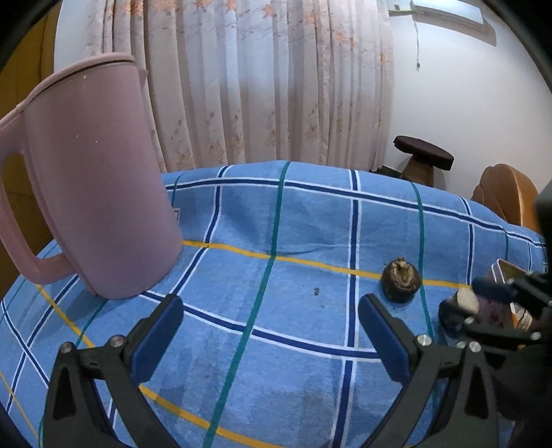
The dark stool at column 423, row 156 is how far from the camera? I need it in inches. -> Close to 53 in.
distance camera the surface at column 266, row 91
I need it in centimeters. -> I'd estimate 84 cm.
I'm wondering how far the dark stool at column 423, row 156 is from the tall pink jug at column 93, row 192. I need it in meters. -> 1.98 m or so.
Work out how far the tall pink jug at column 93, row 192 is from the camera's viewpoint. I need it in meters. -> That's 0.11 m.
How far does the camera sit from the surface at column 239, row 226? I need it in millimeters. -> Maybe 227 mm.
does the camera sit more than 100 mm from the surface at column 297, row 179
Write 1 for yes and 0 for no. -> 1
